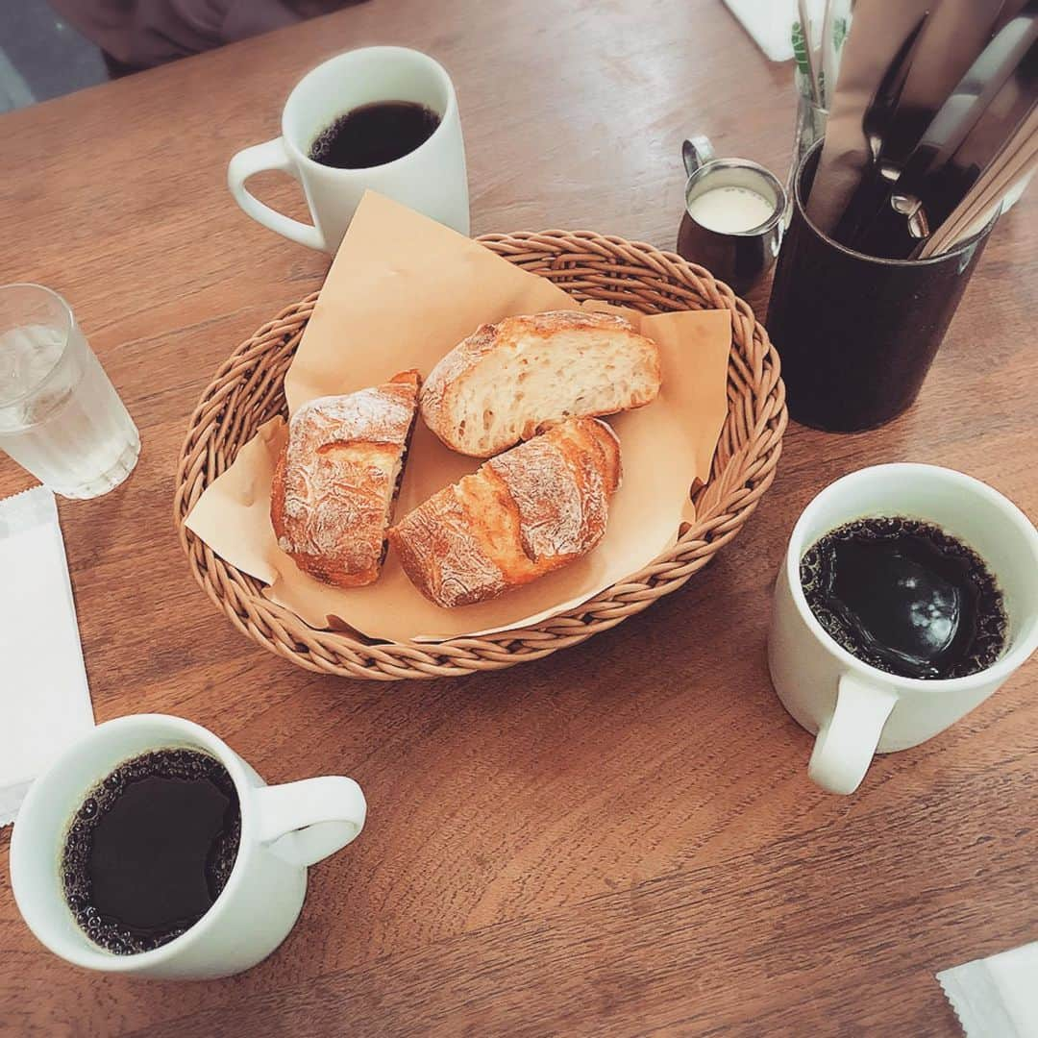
- Depth of the coffee cup rim seen at (40, 794) from the viewer, in millimeters? Leave out the unit.
= 478
- the black coffee in mug seen at (151, 848), width
[millimeters] Leave out the unit.
= 73
- Find the true width of the white ceramic mug seen at (250, 879). [millimeters] Leave out the unit.
= 107
- need width of the brown parchment paper
[millimeters] Leave out the unit.
= 199
